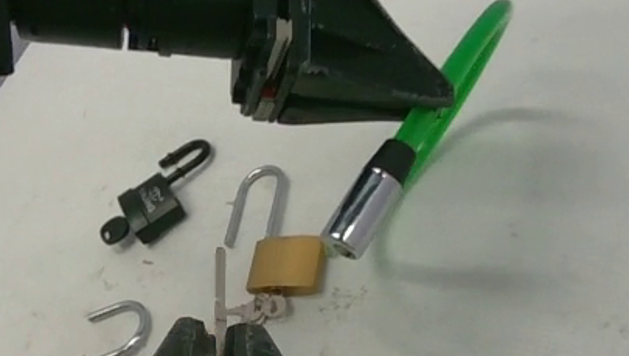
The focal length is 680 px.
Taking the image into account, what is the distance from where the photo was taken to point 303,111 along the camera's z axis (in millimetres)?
338

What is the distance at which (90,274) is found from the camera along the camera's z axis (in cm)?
60.5

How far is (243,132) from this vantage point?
0.644m

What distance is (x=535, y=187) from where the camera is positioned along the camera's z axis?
49.8 centimetres

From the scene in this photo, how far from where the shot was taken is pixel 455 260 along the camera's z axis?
1.583ft

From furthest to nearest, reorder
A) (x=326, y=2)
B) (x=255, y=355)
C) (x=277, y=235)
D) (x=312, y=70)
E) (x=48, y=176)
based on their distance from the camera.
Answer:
(x=48, y=176) → (x=277, y=235) → (x=326, y=2) → (x=312, y=70) → (x=255, y=355)

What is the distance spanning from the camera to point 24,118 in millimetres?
809

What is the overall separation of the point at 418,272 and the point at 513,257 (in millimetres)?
64

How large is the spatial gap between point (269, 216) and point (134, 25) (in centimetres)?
27.4

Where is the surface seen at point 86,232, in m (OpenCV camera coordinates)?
(-0.225, 0.053, 0.643)

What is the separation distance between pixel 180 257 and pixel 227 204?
0.205ft

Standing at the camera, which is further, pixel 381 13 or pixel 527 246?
pixel 527 246

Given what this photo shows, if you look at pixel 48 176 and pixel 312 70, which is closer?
pixel 312 70

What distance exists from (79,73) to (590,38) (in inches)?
22.13

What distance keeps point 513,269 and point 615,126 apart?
130mm

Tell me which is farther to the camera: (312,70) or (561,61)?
(561,61)

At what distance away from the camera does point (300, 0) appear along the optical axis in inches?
12.09

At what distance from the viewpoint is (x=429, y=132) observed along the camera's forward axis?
34.1 cm

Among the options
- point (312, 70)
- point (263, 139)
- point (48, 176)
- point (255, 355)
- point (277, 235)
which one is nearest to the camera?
point (255, 355)

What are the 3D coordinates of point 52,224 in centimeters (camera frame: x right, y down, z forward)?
(-27.1, 4.7, 66.9)

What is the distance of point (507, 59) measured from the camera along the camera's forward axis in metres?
0.581

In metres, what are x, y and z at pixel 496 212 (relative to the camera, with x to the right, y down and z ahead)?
(0.127, 0.025, 0.495)

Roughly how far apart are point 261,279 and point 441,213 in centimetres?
14.2
